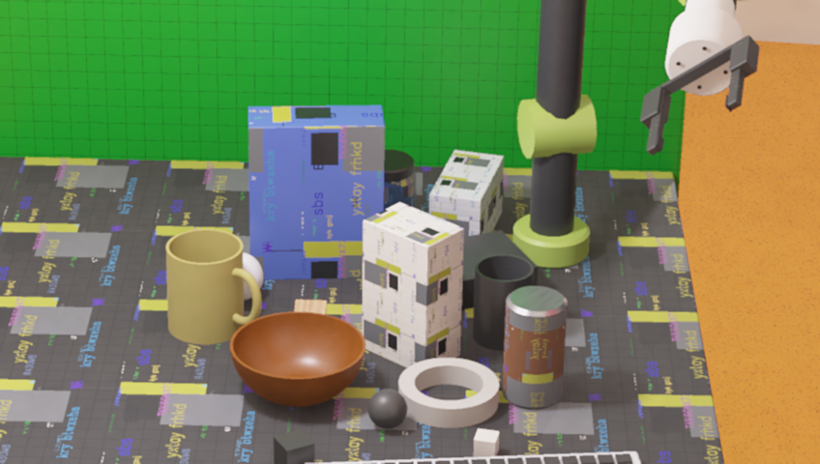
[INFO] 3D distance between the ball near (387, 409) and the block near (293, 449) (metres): 0.13
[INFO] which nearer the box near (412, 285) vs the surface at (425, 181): box near (412, 285)
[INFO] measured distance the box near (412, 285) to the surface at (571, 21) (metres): 0.38
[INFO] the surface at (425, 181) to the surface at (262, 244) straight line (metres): 0.34
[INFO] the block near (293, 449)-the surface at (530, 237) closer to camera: block near (293, 449)
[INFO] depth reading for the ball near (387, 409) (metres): 2.72
